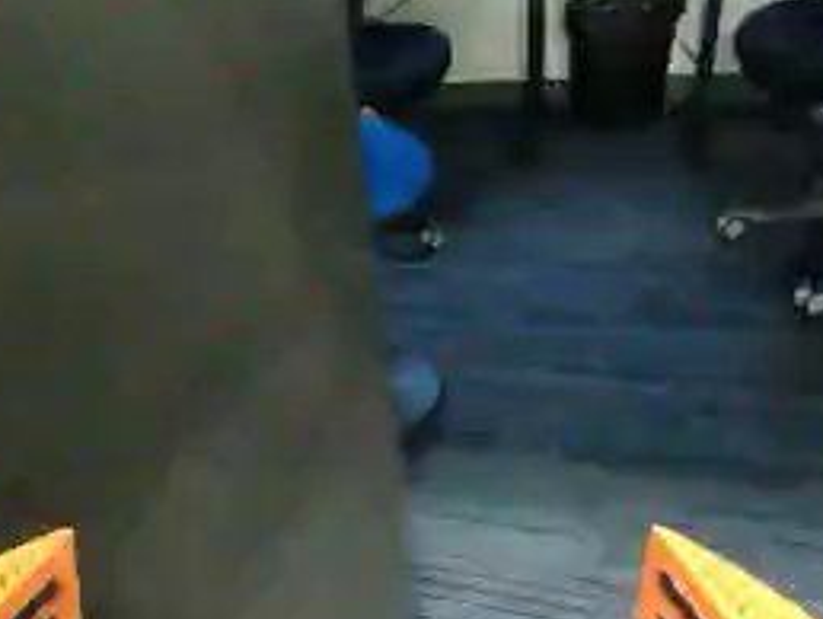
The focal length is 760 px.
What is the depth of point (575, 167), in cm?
241.3
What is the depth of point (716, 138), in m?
2.433
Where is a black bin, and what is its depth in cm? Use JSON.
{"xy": [617, 27], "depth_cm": 244.8}
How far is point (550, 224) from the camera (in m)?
2.153
